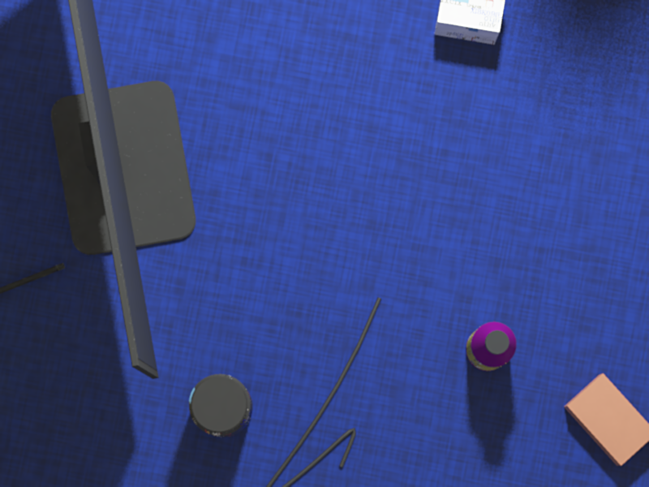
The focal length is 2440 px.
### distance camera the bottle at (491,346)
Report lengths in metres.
Roughly 3.12 meters

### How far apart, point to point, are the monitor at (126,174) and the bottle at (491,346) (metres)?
Roughly 0.57 meters

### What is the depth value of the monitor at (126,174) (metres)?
Roughly 3.31 meters

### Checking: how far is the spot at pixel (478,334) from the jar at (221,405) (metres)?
Roughly 0.35 meters

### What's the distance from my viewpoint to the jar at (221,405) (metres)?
Roughly 3.14 meters

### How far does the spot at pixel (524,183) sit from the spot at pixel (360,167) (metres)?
Roughly 0.22 meters

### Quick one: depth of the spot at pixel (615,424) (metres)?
Roughly 3.25 meters

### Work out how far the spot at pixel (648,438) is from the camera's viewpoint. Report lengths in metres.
Roughly 3.24 meters

